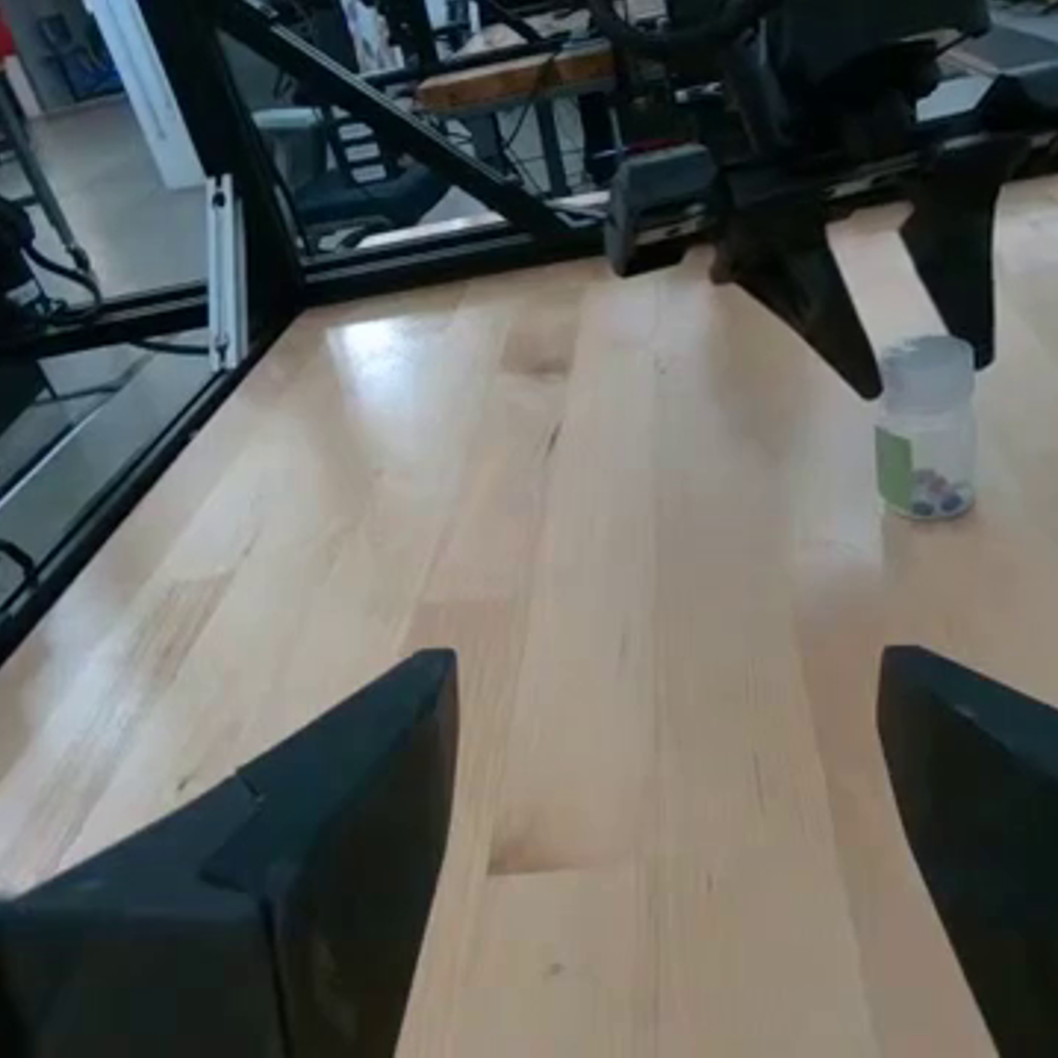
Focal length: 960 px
(1) camera to the white bottle distance pls
1. 36 mm
2. 76 mm
3. 339 mm
4. 161 mm
Solution: 3
(2) What's the minimum gripper opening that fits around the white bottle?
1. 20 mm
2. 34 mm
Solution: 2
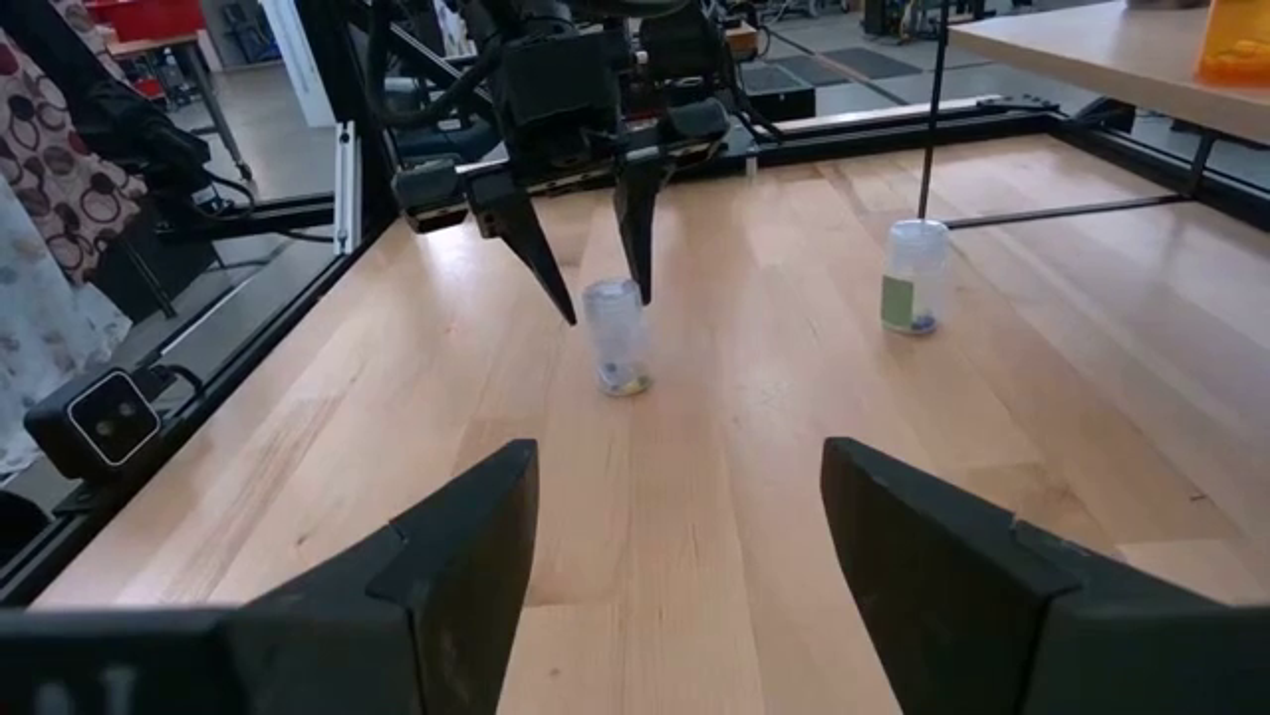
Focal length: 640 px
(3) camera to the orange bottle located at (1223,52) distance pls
1. 234 mm
2. 159 mm
Solution: 1
